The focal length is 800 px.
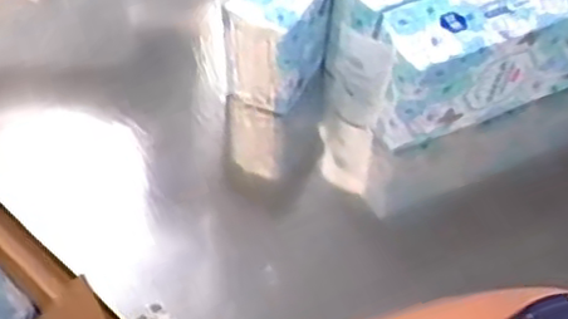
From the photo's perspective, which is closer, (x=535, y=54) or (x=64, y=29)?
(x=535, y=54)

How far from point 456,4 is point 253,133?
316 millimetres

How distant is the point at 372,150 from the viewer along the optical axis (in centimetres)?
102.7

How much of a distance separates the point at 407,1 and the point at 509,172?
1.214ft

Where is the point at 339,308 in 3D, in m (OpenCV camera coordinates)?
(0.063, 0.170, 0.932)

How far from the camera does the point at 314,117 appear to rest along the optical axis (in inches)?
42.34

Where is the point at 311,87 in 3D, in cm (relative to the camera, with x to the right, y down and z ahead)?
(3.5, -9.4, 104.3)

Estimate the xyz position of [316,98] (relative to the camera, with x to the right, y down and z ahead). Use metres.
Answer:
(0.042, -0.080, 1.053)

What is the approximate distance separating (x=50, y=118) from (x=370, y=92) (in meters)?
0.403

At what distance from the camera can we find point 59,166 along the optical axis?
102.3 cm

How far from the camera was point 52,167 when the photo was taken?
1023 mm

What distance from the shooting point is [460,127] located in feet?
3.285

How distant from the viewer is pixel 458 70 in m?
0.882

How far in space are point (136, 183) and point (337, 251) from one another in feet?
0.948

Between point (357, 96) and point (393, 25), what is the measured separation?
0.371ft

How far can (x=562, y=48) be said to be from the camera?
3.160ft

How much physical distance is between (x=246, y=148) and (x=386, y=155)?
0.193m

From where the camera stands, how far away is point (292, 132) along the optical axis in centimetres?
110.3

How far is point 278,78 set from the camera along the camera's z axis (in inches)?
37.51

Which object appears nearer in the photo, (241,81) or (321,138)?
(241,81)
